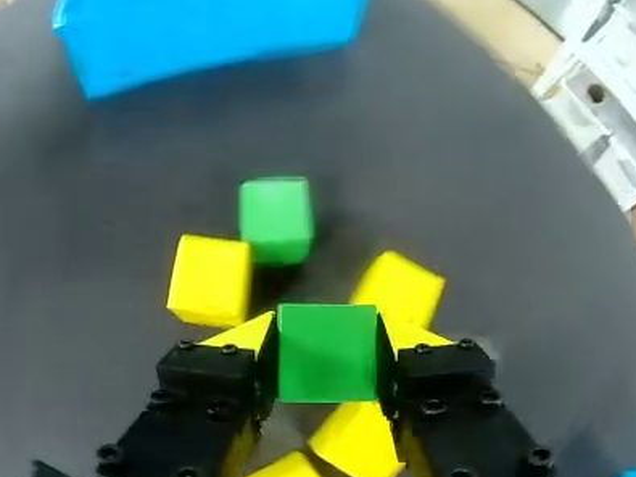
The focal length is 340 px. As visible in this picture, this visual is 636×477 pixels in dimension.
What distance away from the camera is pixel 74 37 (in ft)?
0.46

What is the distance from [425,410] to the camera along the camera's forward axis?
0.07m

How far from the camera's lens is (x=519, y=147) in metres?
0.22

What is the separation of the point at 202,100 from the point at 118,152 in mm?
65

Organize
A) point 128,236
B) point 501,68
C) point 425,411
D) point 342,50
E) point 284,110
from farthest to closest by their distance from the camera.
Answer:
point 501,68 → point 342,50 → point 284,110 → point 128,236 → point 425,411

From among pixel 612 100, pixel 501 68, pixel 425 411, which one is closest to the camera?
pixel 425 411

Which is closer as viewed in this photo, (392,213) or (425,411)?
(425,411)

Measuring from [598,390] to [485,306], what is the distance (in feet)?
0.37

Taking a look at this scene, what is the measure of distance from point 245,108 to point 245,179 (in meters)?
0.05

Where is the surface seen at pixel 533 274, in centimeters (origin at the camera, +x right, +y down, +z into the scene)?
(13.2, 2.6, 18.0)

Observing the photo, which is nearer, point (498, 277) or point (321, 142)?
point (498, 277)

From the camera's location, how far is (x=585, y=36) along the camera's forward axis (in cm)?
78.6

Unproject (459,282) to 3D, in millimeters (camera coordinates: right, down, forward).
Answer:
(76, 26, 173)

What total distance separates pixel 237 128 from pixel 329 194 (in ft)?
0.23

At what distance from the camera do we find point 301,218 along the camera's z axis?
148 mm

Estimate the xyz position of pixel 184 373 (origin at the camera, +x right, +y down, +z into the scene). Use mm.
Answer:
(-32, 33, 74)

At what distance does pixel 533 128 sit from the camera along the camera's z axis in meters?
0.24

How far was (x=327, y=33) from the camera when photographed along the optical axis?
22.5 cm

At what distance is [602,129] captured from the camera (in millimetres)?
891

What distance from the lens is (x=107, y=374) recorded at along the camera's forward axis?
5.20 inches

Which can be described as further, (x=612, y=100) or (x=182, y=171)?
(x=612, y=100)

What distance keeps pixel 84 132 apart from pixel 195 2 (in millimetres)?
112

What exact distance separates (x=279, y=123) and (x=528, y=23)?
2755mm
